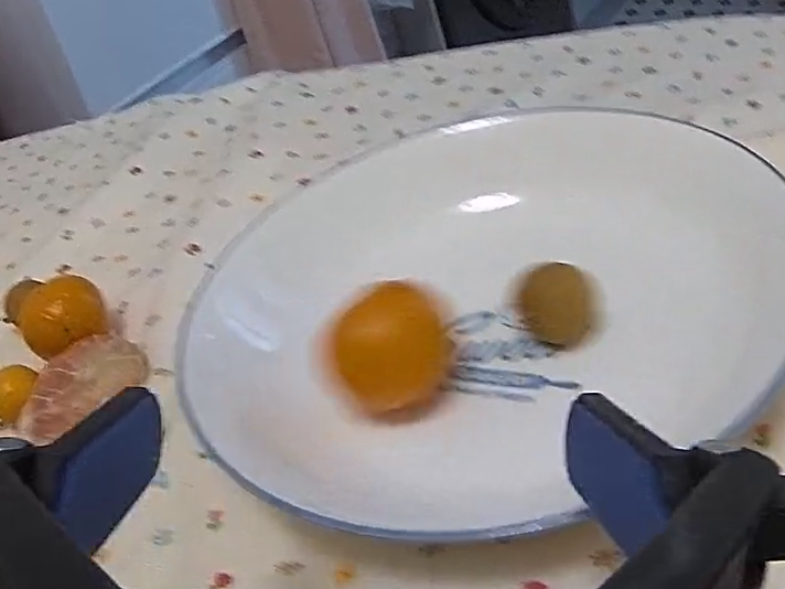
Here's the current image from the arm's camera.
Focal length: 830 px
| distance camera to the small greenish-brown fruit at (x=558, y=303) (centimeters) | 25.9 |
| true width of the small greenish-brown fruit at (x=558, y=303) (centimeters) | 2.8 |
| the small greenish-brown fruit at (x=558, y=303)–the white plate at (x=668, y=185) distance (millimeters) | 70 |
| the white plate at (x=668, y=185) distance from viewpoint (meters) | 0.290 |
